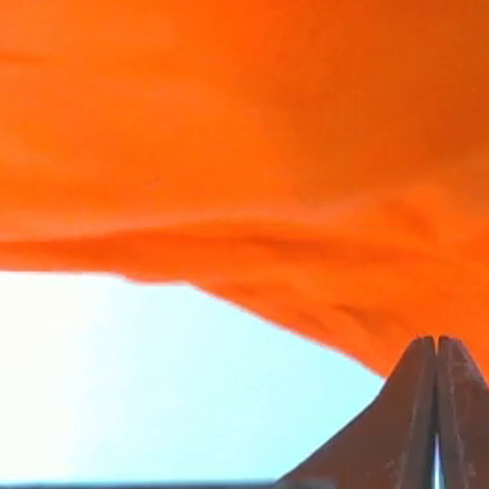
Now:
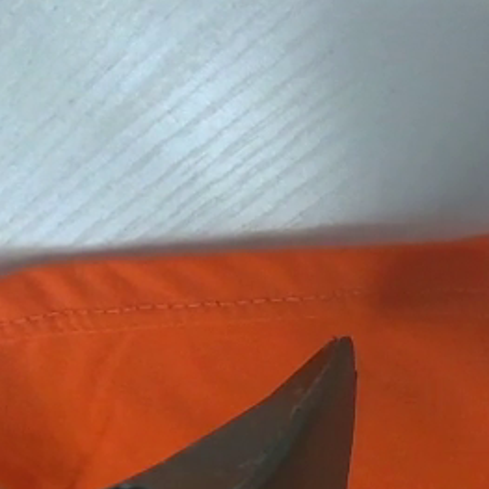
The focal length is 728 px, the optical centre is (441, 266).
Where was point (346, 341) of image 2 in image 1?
on the gripper
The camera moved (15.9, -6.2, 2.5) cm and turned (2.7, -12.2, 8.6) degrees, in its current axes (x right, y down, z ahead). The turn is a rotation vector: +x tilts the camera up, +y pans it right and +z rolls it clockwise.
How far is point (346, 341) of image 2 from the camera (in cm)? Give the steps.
In image 1: it moves with the camera, so can't triangulate
Depth by eye ~ 14.1 cm
